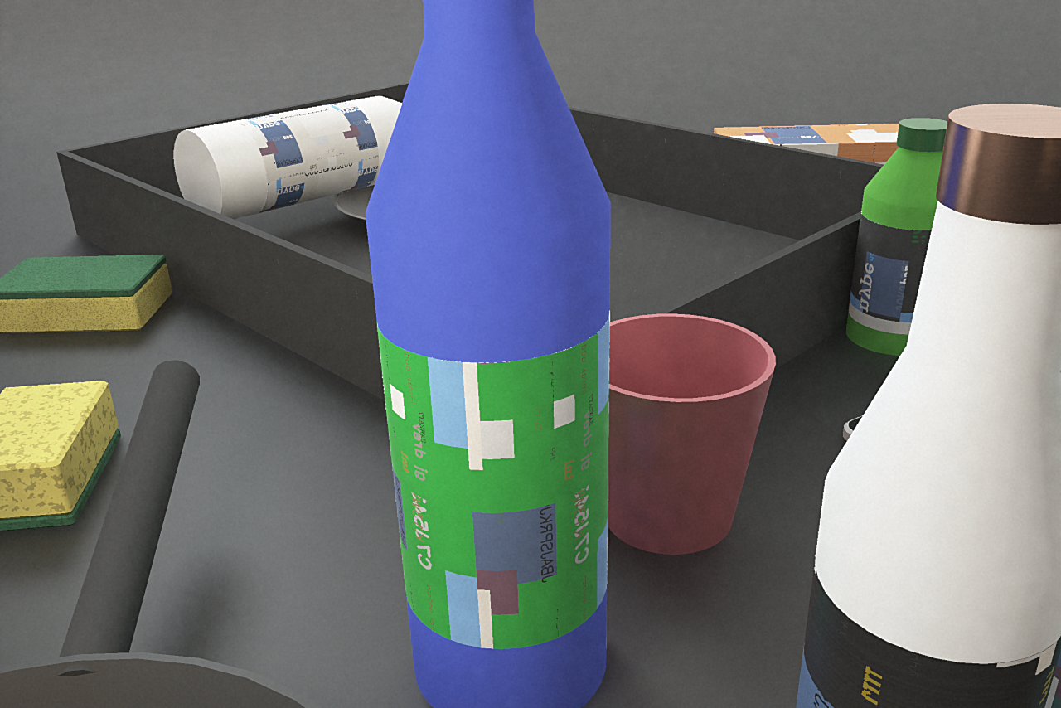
how far between the bottle at pixel (284, 157) and the sponge at pixel (83, 293)
(Unit: millimetres) A rough figure will do. Number only.
Answer:
199
distance from camera to the bottle at pixel (284, 157)? (Unit: millimetres) A rough figure will do. Number only.
Answer:
783
Measure how much further back pixel (612, 707) is relative to pixel (452, 495). (Unit: millimetres) A rough figure will do. Number only.
Answer:
52
